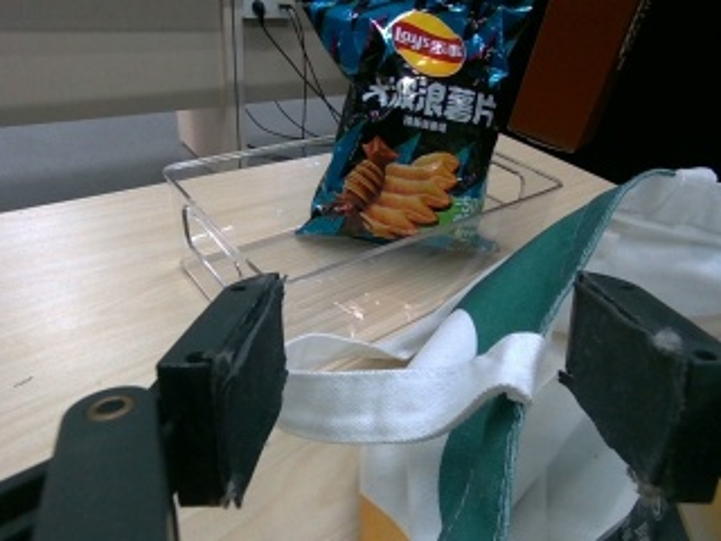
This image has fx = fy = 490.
1. Going by depth from the camera, is the spot at pixel [104, 285] the nearer one relative to the spot at pixel [692, 336]?
No
2. Range to the spot at pixel [604, 262] in cm?
25.7 centimeters
3. Depth of the spot at pixel [386, 341] from the viewer in cm?
32.2 centimeters
4. the camera and the spot at pixel [251, 210] less than 23 centimeters apart?
No
